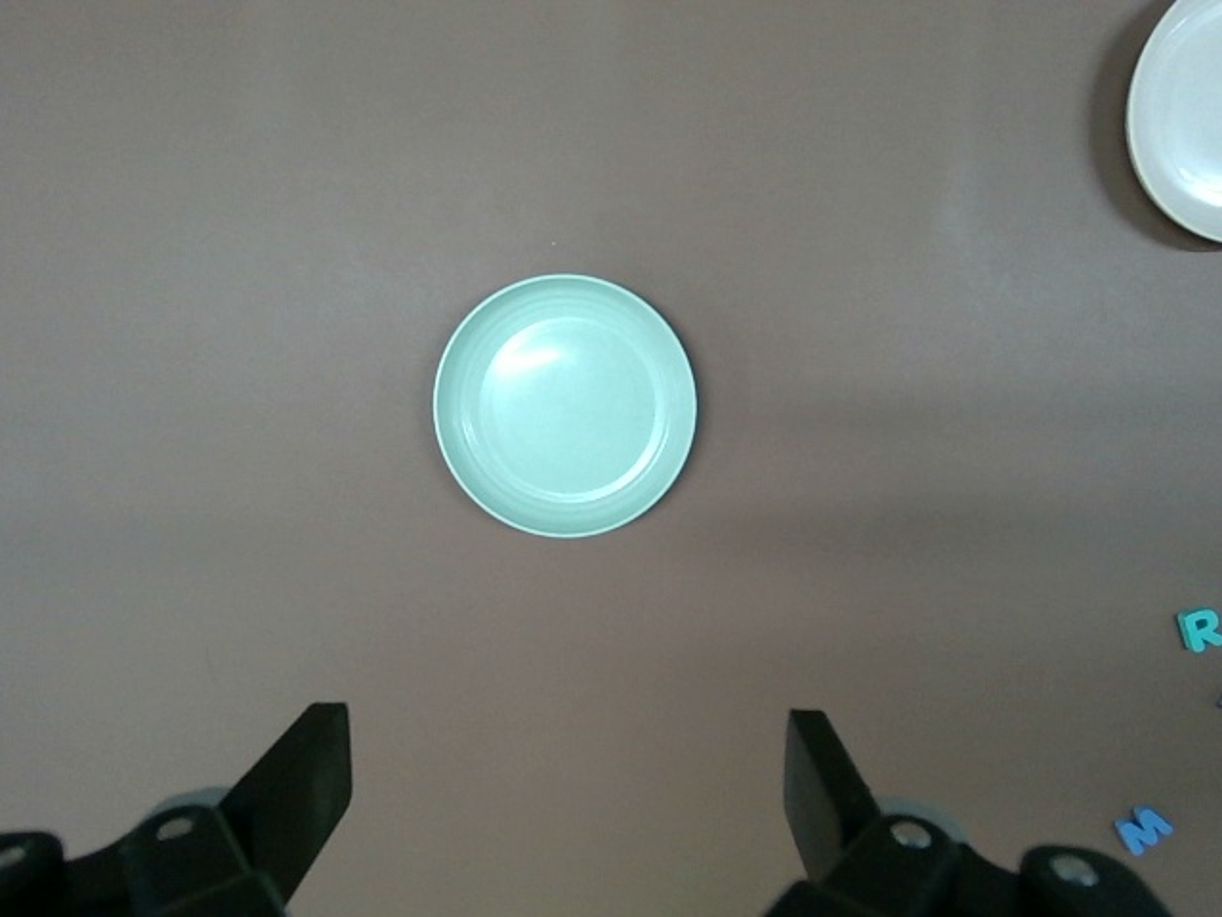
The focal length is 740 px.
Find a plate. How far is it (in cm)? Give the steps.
Pixel: (566, 386)
Opposite edges: (434, 405), (695, 405)
Apparent size = 695 - 434 = 261 px
Real size ≈ 19.9 cm
Depth = focal length · real size / apparent size = 740 · 19.9 / 261 = 56.4 cm
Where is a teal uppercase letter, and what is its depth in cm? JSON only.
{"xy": [1194, 625], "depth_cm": 59.8}
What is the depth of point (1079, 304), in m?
0.567
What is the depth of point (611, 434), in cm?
58.5
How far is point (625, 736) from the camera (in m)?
0.628
